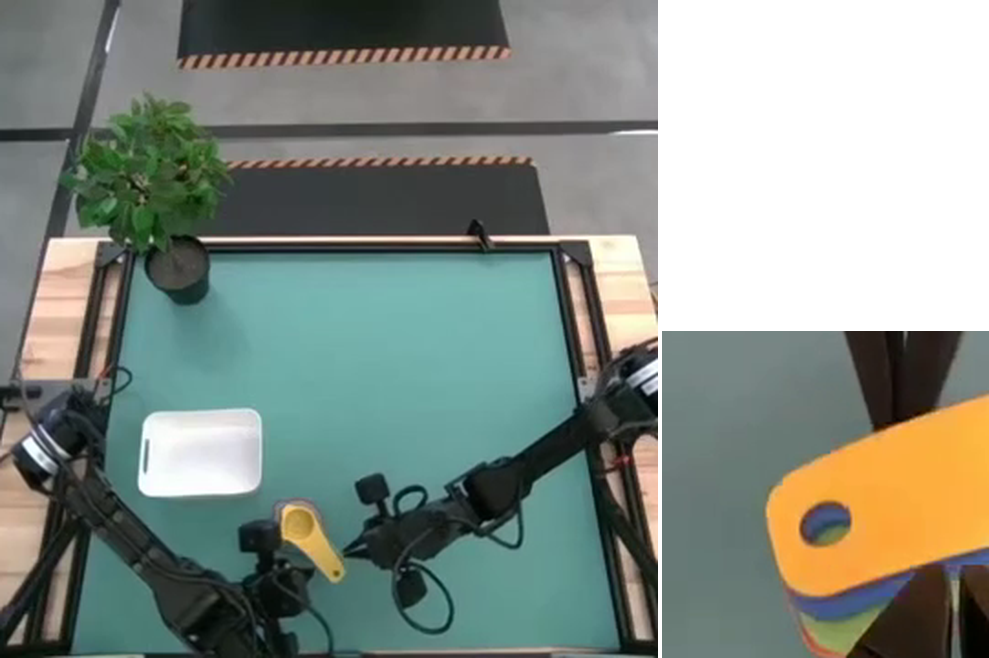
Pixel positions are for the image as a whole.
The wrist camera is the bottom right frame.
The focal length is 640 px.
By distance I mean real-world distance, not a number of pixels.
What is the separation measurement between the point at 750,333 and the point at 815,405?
0.141ft

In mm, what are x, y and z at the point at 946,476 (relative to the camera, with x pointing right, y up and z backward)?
(26, 4, -135)

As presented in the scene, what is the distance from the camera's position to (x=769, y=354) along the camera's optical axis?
9.65 inches

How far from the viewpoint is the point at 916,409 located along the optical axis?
0.159 meters

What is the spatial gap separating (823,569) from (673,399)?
12.0 cm

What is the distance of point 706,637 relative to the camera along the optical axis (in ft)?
0.589

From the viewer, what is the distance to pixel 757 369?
0.786ft

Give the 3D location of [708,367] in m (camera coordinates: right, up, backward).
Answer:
(-0.041, 0.045, -0.239)

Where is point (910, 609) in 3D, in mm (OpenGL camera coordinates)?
(12, -15, -86)

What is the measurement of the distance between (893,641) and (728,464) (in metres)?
0.145

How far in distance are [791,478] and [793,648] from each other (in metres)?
0.058

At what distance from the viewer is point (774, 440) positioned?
220 mm

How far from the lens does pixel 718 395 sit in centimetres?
23.1

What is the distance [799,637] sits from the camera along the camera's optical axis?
181 millimetres

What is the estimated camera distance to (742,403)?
0.752 feet

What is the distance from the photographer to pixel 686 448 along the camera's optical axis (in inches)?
8.50

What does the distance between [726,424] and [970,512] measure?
11.5cm
